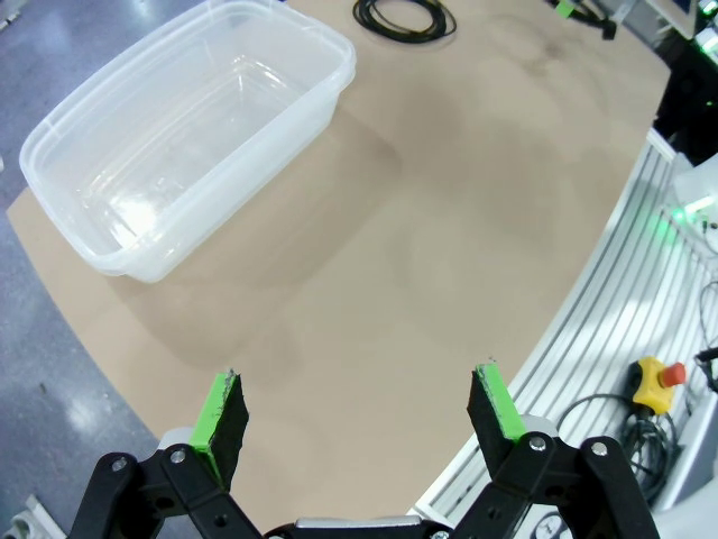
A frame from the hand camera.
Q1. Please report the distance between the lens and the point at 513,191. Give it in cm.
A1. I'd estimate 48.1 cm.

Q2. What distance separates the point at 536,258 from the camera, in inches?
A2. It's 17.9 in away.

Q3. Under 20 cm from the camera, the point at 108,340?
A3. No.

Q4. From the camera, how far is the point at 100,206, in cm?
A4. It's about 39.4 cm away.

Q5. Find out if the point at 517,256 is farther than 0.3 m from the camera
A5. Yes.

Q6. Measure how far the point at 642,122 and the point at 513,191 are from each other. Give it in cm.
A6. roughly 38.3 cm

